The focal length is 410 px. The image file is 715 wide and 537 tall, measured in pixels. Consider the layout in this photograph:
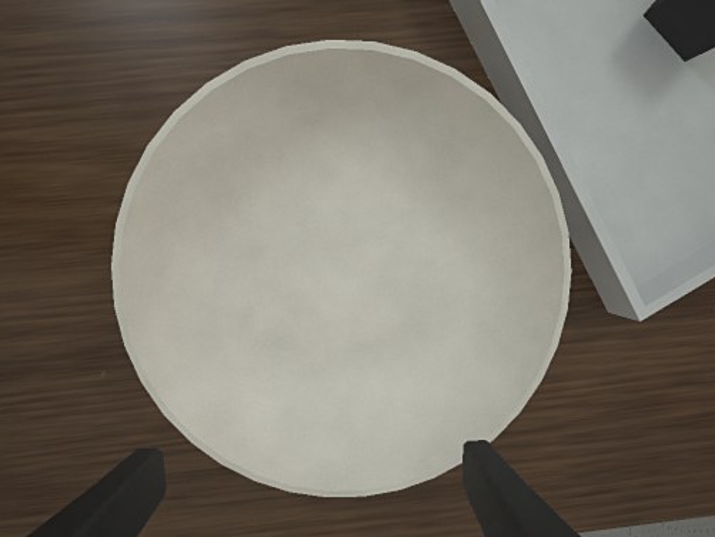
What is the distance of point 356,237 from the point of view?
0.206m

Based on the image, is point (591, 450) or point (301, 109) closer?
point (301, 109)

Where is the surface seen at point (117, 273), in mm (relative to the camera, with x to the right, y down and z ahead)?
(-97, 2, 163)

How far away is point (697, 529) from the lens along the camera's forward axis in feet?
3.695

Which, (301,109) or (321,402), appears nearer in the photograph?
(301,109)

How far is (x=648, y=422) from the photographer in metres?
0.230

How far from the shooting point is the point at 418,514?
226mm

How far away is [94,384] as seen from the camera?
207 millimetres

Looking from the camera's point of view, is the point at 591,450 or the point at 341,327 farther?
the point at 591,450

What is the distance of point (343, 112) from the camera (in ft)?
0.610

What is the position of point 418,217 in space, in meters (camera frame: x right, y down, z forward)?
(0.030, -0.025, 0.207)

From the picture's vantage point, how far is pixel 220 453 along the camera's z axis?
173 mm

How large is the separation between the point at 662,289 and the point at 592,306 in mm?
31

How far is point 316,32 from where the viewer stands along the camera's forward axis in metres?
0.201

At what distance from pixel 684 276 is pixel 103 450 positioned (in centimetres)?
31.3

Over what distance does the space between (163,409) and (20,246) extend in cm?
11.3

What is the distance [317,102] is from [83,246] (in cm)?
13.5
